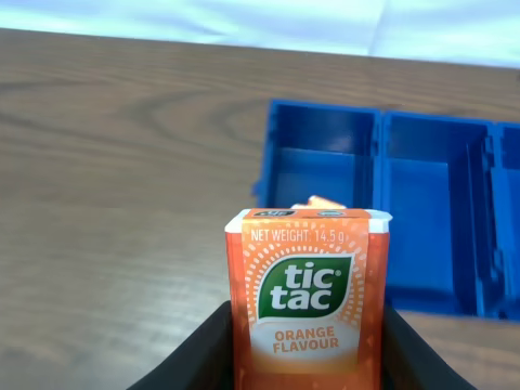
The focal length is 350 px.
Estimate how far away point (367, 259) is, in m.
0.07
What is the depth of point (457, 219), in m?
0.35
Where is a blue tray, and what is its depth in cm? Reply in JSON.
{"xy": [496, 191], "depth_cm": 28.8}
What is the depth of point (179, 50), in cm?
41.6
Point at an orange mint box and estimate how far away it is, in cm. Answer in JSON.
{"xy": [306, 252], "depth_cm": 7.5}
